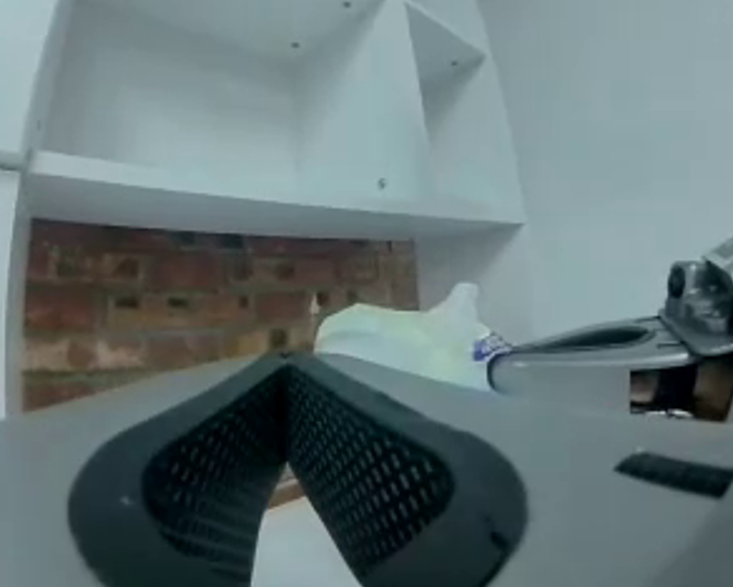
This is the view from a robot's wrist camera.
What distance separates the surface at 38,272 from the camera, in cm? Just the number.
38.1

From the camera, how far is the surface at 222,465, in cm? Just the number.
8.3

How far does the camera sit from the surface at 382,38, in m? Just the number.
0.438

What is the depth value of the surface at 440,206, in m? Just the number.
0.460

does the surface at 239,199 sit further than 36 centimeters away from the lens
no

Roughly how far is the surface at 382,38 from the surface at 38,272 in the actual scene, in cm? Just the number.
56.1

